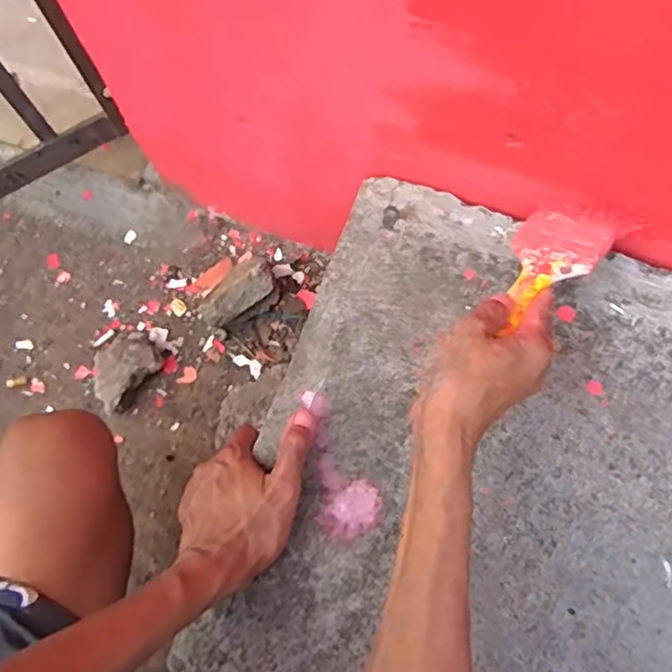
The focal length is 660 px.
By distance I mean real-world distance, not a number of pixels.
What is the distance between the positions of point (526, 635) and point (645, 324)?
0.795 feet

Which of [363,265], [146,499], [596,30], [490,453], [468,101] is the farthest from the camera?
[146,499]

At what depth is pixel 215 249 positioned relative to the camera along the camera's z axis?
80.1 centimetres

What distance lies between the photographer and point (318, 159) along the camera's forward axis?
571 millimetres

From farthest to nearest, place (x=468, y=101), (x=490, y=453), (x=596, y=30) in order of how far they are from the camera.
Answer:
(x=490, y=453) → (x=468, y=101) → (x=596, y=30)

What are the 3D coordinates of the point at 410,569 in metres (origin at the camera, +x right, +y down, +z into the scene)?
(0.040, 0.125, 0.356)

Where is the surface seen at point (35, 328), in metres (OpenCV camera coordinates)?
(-0.361, -0.010, 0.800)

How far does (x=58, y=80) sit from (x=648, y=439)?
78.8 centimetres

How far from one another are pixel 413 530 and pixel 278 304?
454mm

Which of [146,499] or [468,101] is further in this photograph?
[146,499]

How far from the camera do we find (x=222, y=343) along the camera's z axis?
78.0 cm

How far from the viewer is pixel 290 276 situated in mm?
795

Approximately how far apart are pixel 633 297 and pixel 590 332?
4.7cm

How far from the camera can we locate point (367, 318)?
51.1 centimetres

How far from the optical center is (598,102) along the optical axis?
392 mm

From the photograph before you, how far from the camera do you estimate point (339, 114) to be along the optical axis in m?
0.50

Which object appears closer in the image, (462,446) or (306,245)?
(462,446)

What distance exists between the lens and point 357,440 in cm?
48.4

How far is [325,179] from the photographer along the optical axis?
0.60m

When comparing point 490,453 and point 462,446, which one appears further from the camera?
point 490,453

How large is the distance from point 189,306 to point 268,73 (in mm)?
363

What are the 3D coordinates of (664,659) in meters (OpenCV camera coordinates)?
(0.216, 0.213, 0.435)

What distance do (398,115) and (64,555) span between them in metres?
0.40
